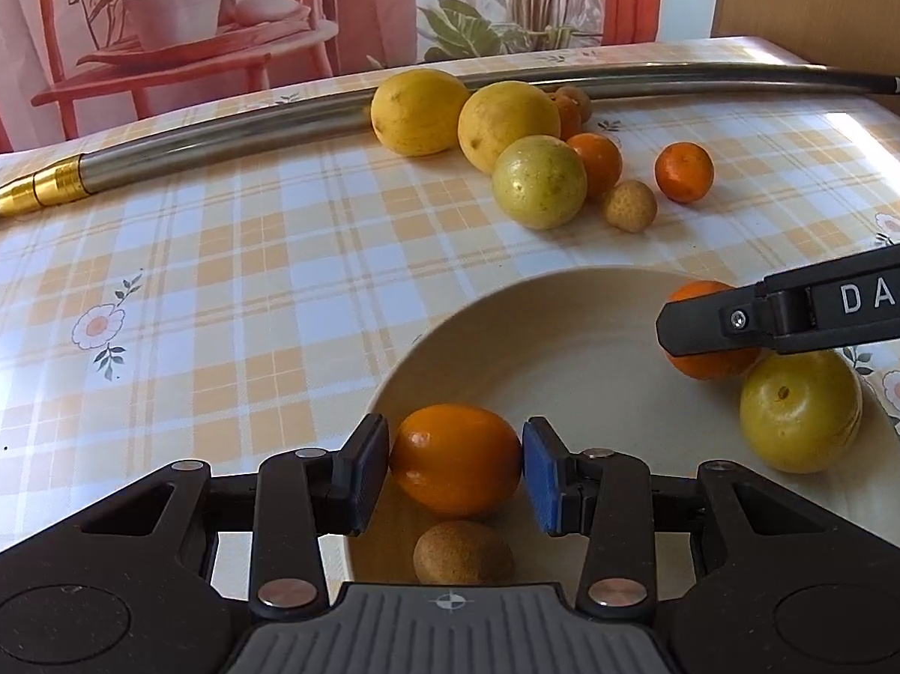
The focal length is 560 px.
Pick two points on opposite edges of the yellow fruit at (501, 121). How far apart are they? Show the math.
Actual size ≈ 5.8 cm
Opposite edges: (460, 145), (549, 96)
Size in pixels = √((549 − 460)² + (145 − 96)²) = 102 px
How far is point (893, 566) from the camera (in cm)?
5.2
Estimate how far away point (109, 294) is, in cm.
25.7
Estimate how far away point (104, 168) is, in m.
0.321
